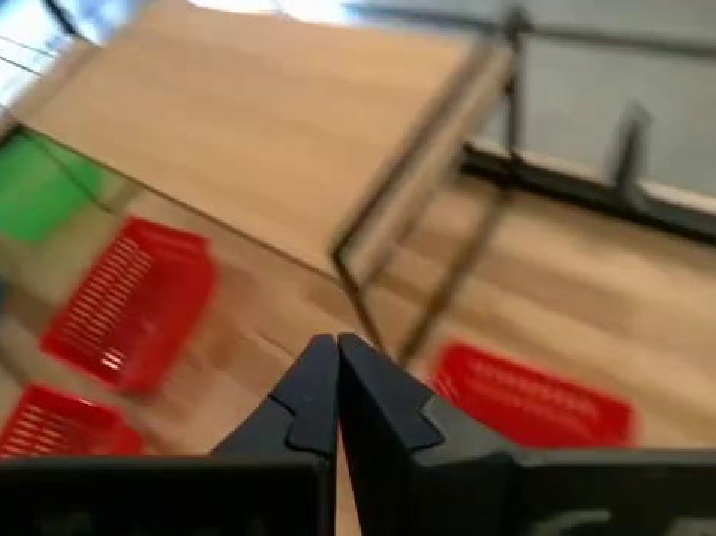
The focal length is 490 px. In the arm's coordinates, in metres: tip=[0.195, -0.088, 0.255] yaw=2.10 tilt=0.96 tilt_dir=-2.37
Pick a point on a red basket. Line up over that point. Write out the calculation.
Red basket: pixel (122, 328)
Spot straight below the gripper: (434, 503)
Error right in the picture ≈ -0.281 m
Error up in the picture ≈ 0.167 m
Picture right, in the arm's axes = (cos(yaw), sin(yaw)) = (cos(2.10), sin(2.10)) = (-0.505, 0.863)
Picture up, in the arm's axes = (-sin(yaw), cos(yaw)) = (-0.863, -0.505)
Move = error right × picture right + error up × picture up = -0.281 × (-0.505, 0.863) + 0.167 × (-0.863, -0.505) = (-0.002, -0.327) m
Target = tip + move = (0.195, -0.088) + (-0.002, -0.327) = (0.193, -0.415) m
Distance to move = √((-0.002)² + (-0.327)²) = 0.327 m
Already lined up (within 0.02 m)? 0.327 ≥ 0.02, so no
